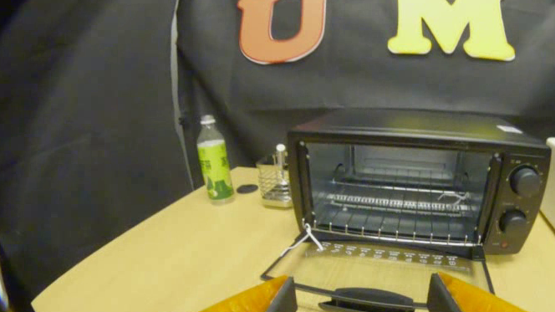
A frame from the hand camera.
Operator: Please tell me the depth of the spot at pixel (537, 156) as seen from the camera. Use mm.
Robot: About 196 mm from the camera.
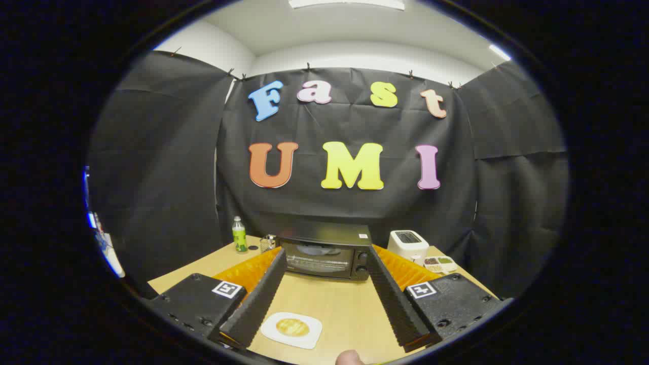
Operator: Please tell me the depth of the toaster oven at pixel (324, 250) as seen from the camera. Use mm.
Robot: About 478 mm from the camera.
